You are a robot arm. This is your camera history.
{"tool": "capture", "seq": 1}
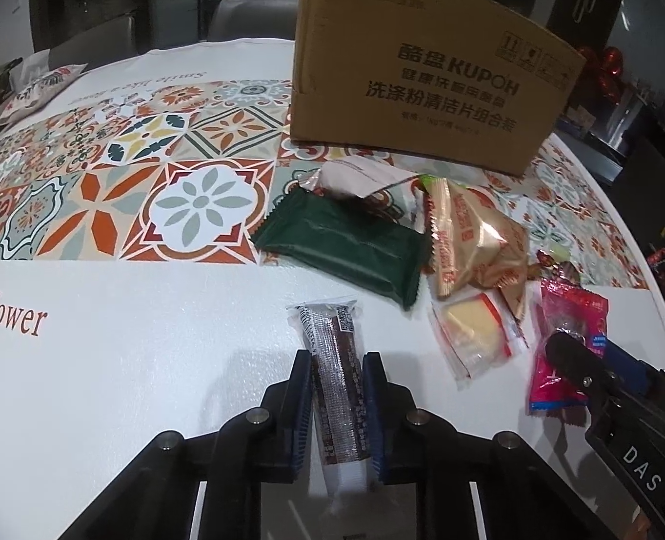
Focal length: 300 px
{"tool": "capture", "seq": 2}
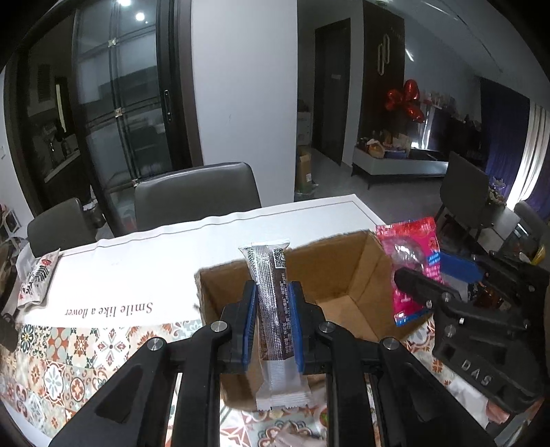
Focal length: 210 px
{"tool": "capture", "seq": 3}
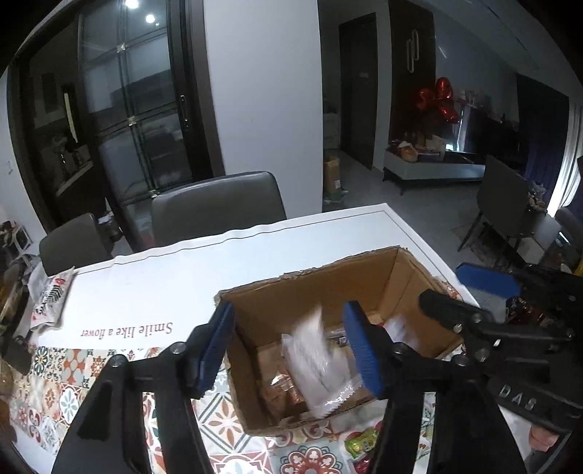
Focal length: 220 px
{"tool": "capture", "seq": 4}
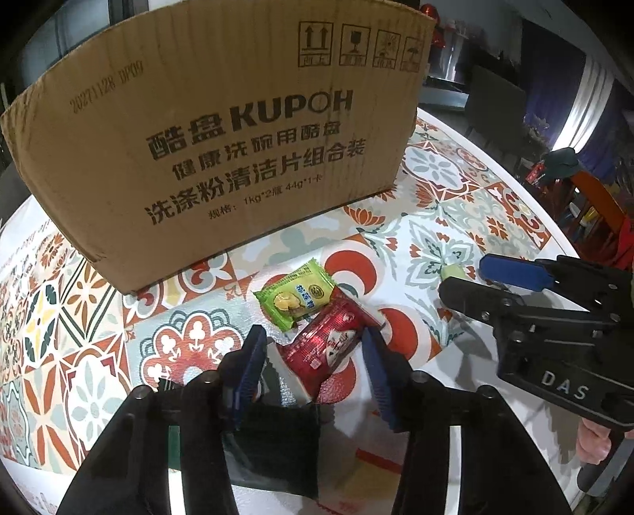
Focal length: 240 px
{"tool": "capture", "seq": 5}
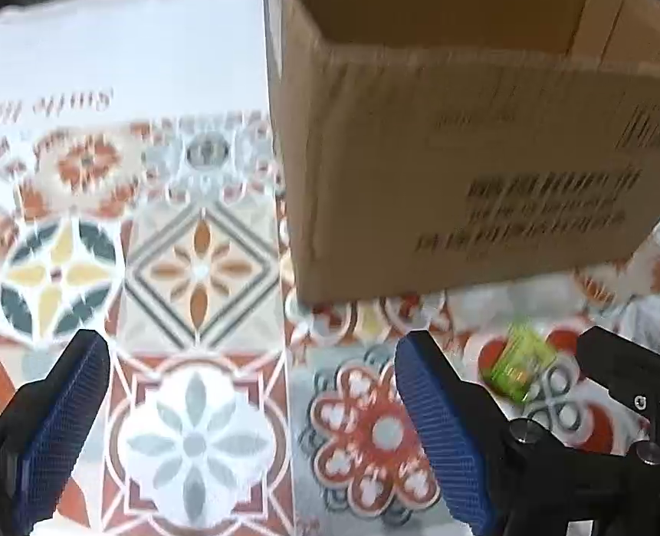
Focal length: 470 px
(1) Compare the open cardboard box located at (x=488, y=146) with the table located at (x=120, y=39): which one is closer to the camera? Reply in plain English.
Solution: The open cardboard box, it seems.
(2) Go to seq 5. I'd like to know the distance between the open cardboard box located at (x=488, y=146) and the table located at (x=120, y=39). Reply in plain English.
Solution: I'd say 413 millimeters.
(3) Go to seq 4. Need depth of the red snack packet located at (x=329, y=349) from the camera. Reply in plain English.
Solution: Roughly 112 millimeters.
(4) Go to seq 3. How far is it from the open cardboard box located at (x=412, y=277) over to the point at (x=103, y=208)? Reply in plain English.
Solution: 2672 millimeters or so.
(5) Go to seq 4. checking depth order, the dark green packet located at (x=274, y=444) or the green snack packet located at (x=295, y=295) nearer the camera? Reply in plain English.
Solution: The dark green packet, by the look of it.
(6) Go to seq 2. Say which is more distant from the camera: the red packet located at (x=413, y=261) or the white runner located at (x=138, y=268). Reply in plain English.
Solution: The white runner, I'd say.
